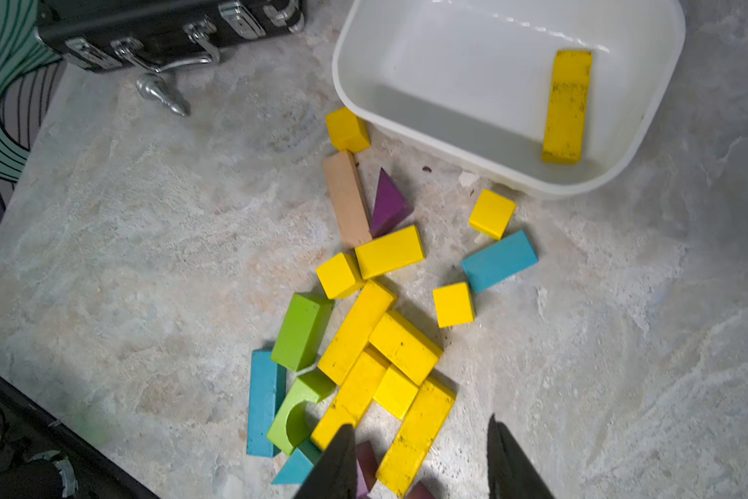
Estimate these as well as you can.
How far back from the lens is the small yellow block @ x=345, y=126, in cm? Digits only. 31.1
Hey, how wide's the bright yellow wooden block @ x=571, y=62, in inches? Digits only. 1.2
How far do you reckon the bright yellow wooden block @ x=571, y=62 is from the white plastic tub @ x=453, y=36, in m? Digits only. 0.114
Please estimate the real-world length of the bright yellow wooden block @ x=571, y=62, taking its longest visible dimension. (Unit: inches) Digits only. 3.6
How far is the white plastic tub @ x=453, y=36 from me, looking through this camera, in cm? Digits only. 32.6
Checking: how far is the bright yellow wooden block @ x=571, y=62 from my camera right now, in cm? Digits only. 28.9
